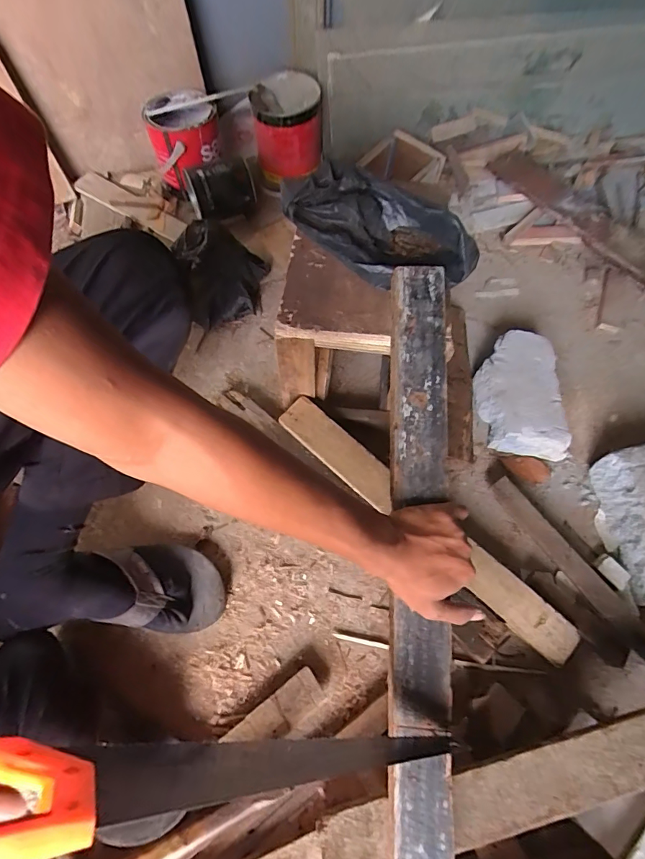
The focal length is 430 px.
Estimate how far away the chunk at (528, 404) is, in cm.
71.8
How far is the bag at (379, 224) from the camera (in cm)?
56.0
